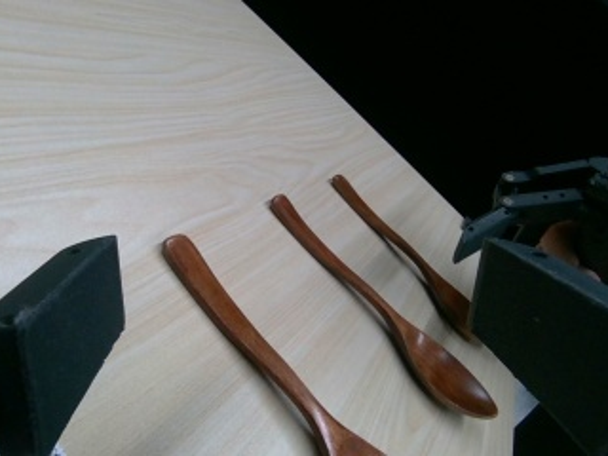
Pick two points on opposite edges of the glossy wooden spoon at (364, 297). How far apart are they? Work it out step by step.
Physical span: about 17.8 cm
Endpoints: (270, 203), (483, 417)
Span in the image = sqrt((483 - 270)^2 + (417 - 203)^2) = 302 px
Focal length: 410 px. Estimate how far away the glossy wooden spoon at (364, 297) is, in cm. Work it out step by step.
Depth = focal length * physical span / span in the image = 410 * 17.8 / 302 = 24.2 cm
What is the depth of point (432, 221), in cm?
43.4
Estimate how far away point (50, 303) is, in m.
0.06
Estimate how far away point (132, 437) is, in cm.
13.9
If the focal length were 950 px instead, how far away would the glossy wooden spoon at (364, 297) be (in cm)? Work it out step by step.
Depth = focal length * physical span / span in the image = 950 * 17.8 / 302 = 56.0 cm
